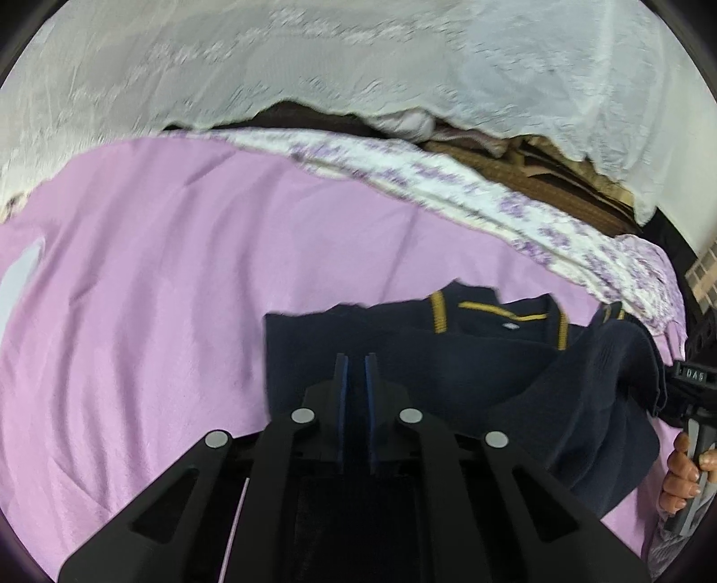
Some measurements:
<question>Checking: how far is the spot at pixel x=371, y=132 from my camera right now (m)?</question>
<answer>It's about 0.419 m away.</answer>
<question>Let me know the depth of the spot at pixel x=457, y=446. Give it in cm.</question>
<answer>Maybe 6.3 cm.</answer>
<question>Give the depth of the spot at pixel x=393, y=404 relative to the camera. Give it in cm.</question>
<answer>It's about 8.8 cm away.</answer>
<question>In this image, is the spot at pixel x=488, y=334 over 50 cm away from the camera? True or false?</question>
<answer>False.</answer>
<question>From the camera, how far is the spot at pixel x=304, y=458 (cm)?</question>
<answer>It's about 6.5 cm away.</answer>
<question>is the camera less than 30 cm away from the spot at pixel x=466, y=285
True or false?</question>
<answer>True.</answer>
